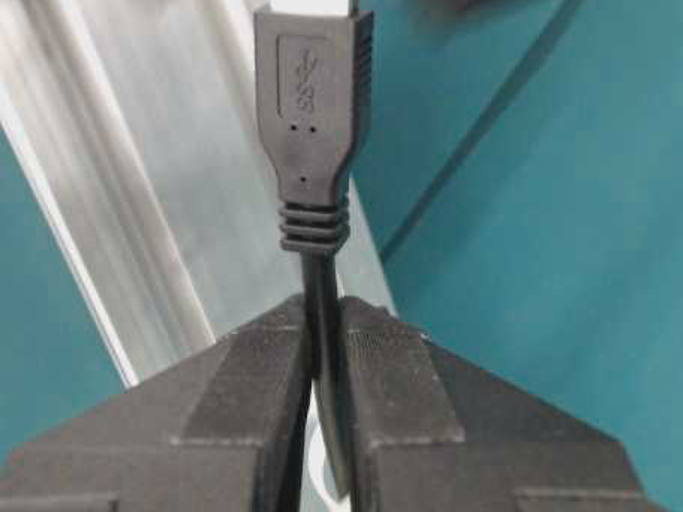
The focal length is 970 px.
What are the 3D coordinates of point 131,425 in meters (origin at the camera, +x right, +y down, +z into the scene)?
(-0.021, 0.017, 0.097)

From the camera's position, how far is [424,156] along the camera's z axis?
0.24m

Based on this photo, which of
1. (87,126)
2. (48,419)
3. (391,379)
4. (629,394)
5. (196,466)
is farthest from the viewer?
(629,394)

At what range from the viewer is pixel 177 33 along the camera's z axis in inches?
7.26

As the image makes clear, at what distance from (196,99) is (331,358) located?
68 mm

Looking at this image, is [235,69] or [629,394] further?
[629,394]

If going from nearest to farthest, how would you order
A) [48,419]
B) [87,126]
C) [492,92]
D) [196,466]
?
[196,466]
[87,126]
[48,419]
[492,92]

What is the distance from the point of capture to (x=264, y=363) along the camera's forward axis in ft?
0.39

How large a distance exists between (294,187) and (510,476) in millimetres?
58

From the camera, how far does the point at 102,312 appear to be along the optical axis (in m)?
0.19

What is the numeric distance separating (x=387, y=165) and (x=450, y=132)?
0.02 metres

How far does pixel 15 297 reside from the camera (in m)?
0.21

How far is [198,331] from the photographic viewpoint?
199mm

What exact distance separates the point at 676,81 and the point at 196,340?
15.2 cm

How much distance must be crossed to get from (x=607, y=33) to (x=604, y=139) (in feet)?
0.09

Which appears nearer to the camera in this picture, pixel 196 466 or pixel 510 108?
pixel 196 466

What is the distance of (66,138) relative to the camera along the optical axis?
0.591 ft

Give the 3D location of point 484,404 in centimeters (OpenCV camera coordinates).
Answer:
(1.5, 1.6, 10.2)

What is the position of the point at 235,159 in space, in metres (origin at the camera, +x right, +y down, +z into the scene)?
(-0.021, -0.019, 0.194)

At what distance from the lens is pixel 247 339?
0.418ft

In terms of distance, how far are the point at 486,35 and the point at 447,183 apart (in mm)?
37

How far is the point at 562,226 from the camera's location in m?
0.26

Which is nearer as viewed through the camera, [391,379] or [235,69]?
[391,379]
